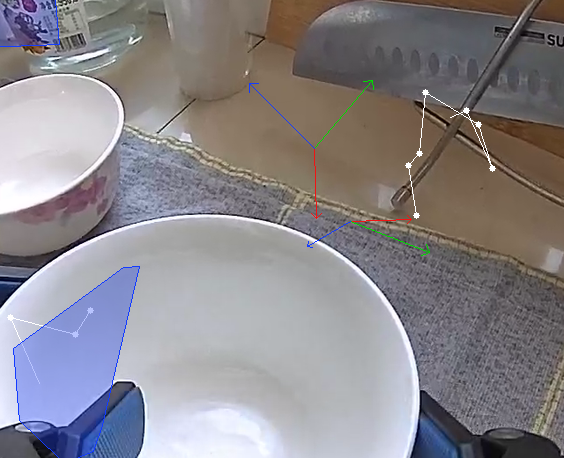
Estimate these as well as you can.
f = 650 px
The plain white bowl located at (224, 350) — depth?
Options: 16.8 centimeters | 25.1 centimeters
16.8 centimeters
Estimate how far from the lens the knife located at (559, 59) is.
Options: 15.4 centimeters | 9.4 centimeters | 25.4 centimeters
25.4 centimeters
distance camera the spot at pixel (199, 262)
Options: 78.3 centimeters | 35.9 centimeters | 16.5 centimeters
16.5 centimeters
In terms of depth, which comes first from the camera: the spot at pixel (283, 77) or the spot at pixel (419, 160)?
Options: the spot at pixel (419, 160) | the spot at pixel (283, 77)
the spot at pixel (419, 160)
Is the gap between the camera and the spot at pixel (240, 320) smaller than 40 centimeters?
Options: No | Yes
Yes
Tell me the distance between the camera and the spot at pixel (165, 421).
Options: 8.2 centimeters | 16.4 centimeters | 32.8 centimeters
16.4 centimeters
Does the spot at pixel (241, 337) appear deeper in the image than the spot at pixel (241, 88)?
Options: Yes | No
No
